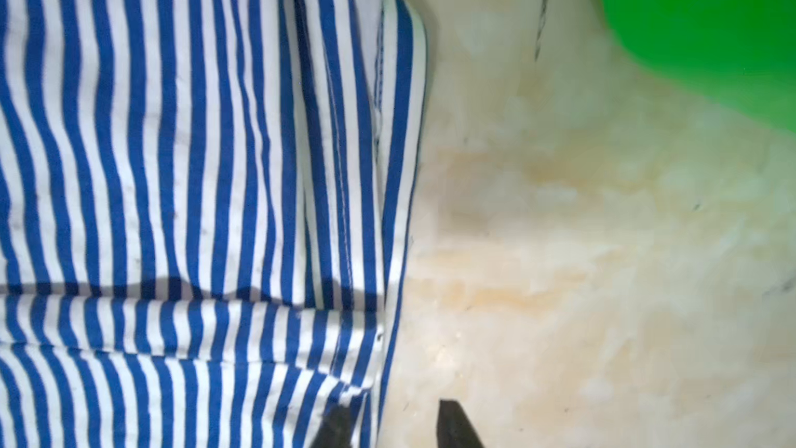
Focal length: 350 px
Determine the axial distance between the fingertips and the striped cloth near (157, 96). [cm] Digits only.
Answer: 5.9
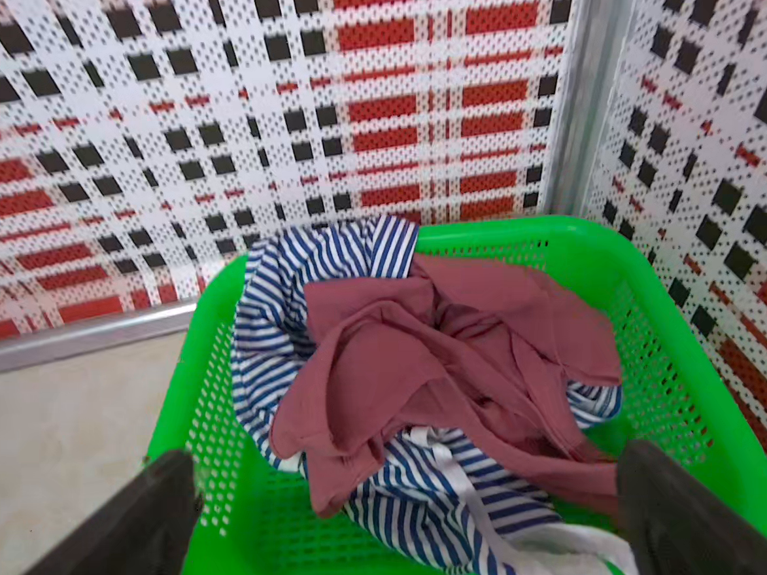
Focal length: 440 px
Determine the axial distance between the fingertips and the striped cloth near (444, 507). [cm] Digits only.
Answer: 13.0
